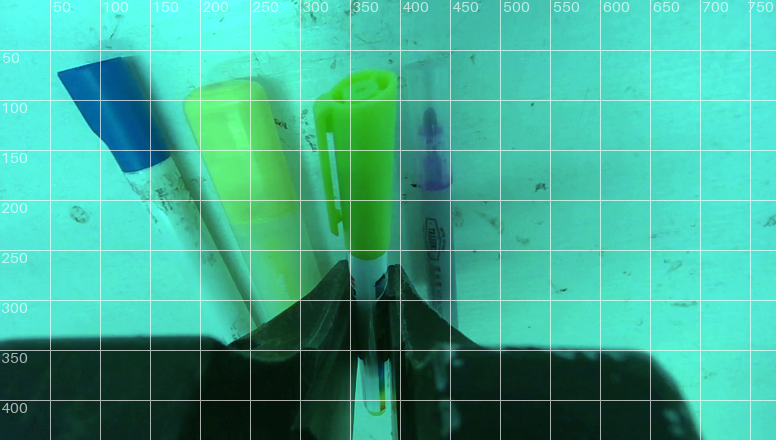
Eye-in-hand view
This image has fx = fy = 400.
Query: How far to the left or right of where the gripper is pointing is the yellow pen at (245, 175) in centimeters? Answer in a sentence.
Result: The left-right offset of the yellow pen at (245, 175) with respect to the end effector is 3.7 cm to the left.
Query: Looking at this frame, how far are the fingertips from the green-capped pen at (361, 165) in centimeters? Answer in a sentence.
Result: Measured from the fingertips, the green-capped pen at (361, 165) is 8.1 cm away.
